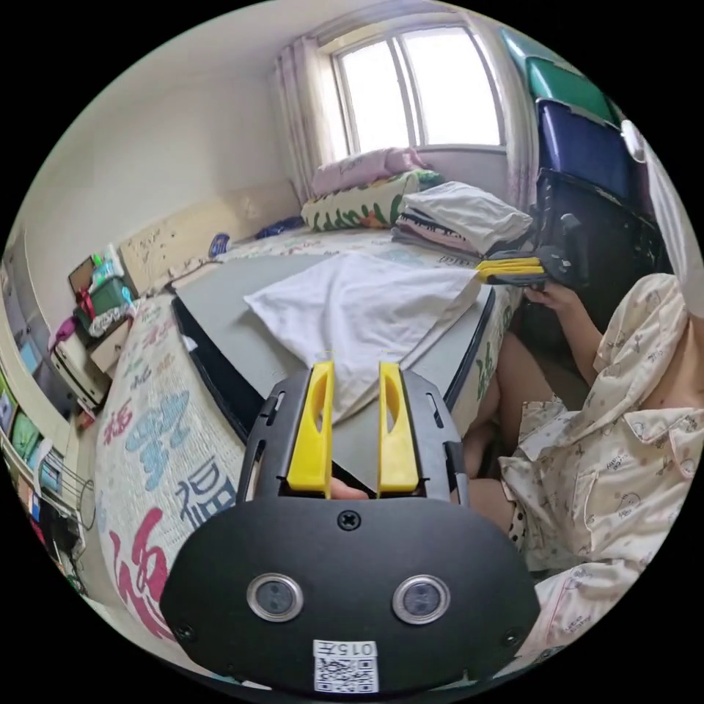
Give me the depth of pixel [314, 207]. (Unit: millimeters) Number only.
1575
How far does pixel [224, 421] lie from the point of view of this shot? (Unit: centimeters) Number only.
29.1
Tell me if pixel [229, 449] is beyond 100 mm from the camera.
Yes.
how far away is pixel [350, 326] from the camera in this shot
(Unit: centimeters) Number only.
36.0
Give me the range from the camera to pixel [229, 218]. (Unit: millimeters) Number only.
2031
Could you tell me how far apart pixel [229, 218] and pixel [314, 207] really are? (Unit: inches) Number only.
56.5
